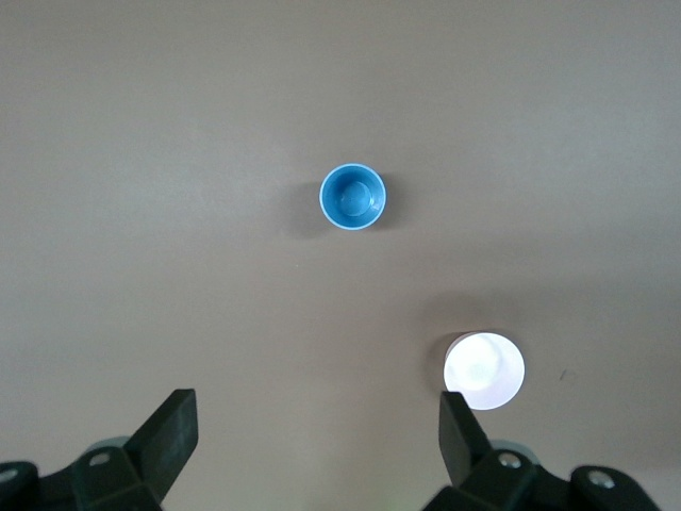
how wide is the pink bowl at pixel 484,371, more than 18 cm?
No.
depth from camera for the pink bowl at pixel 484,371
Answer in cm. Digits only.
63.9
